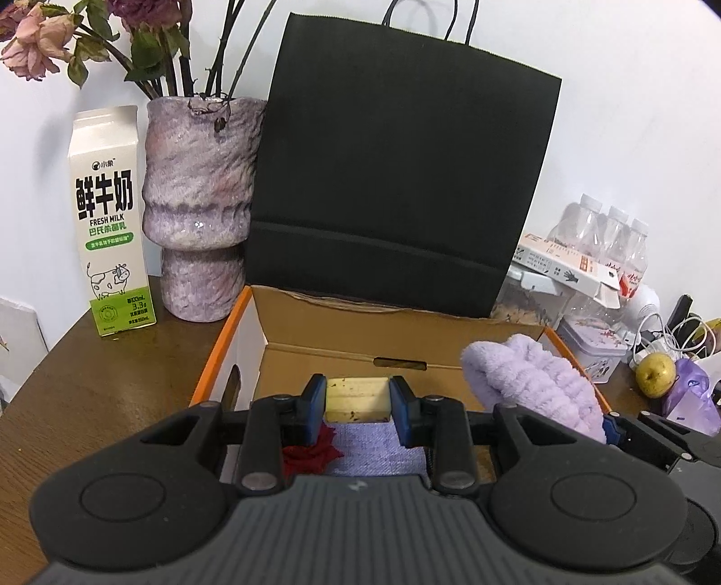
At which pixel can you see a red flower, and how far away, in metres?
(311, 457), 0.210 metres

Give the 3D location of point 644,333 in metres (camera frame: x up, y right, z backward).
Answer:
(-0.061, 0.524, -0.451)

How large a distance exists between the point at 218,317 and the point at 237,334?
0.119 metres

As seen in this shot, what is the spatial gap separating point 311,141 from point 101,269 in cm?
23.7

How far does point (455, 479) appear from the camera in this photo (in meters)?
0.060

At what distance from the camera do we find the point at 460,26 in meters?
0.285

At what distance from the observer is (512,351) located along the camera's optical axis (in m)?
0.187

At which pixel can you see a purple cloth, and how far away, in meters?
[374, 455], 0.238 meters

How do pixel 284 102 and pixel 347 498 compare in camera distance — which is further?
pixel 284 102

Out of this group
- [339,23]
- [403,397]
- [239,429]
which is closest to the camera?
[239,429]

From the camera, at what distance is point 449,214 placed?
0.290m

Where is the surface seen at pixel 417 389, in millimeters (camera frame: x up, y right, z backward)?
(-89, 58, -325)

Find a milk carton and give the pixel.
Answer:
(111, 221)

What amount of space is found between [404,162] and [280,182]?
0.359ft

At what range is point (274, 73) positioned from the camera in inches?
9.10

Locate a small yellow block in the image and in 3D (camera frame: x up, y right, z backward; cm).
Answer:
[357, 398], at (-4.1, -0.1, -13.5)

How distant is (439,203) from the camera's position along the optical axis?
0.937 ft

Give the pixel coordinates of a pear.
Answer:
(656,380)

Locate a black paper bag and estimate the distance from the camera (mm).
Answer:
(397, 189), 282 mm

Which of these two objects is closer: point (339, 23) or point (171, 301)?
point (339, 23)

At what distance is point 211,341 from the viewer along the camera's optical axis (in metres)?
0.326

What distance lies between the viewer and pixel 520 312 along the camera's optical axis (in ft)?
1.175

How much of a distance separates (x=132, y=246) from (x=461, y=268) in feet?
1.061
